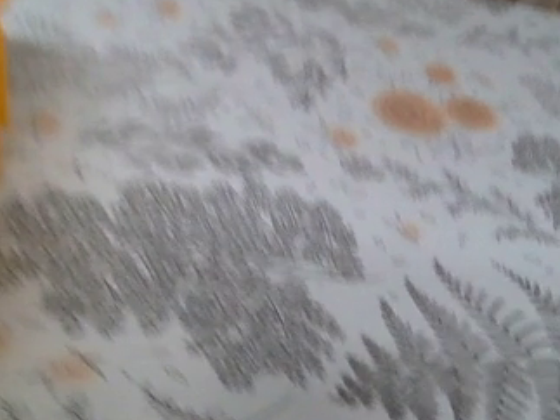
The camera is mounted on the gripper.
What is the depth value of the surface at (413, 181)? Roughly 338 millimetres from the viewpoint.
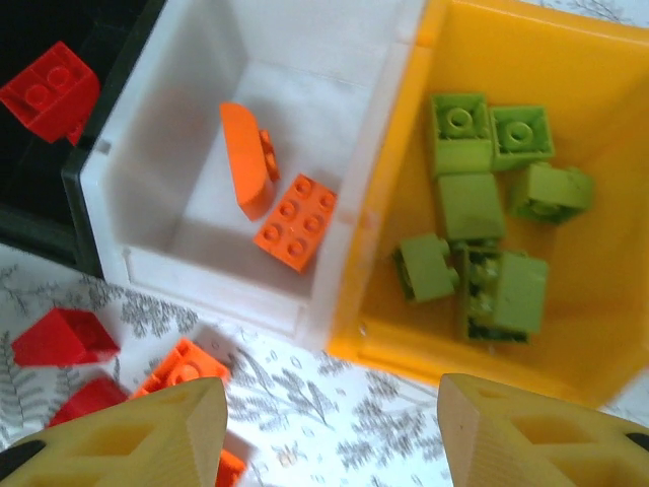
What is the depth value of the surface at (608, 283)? Roughly 170 millimetres from the viewpoint.
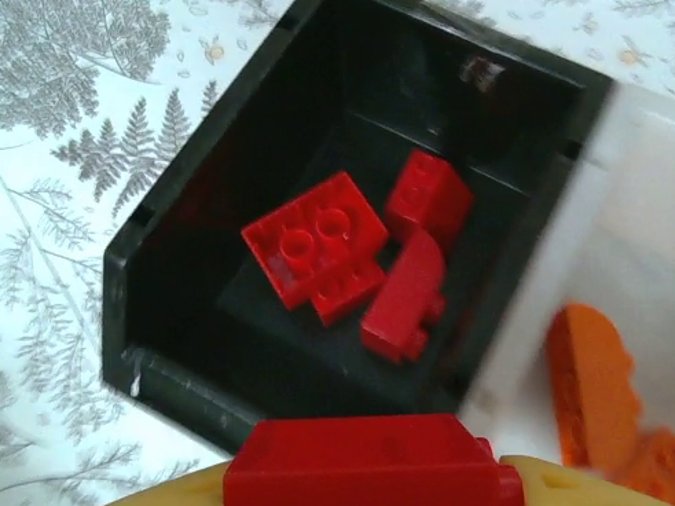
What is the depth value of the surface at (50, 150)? Roughly 284 millimetres from the viewpoint.
